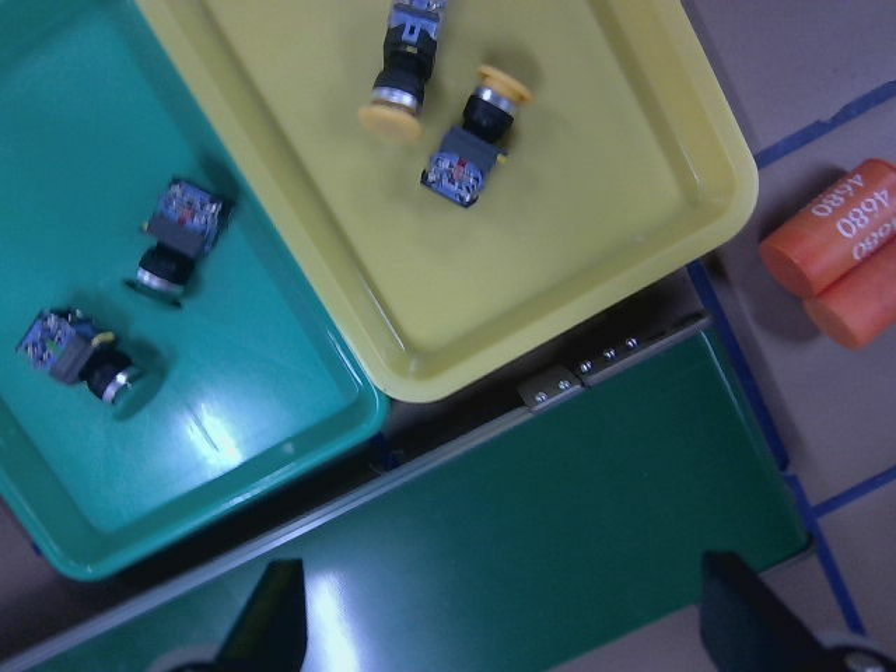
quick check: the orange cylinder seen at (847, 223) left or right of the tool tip Right.
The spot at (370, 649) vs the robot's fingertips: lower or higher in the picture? Lower.
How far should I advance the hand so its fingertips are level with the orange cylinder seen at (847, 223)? 24.4 cm.
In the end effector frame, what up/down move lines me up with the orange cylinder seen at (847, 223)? Up by 9.9 cm.
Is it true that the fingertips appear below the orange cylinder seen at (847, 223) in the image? Yes.
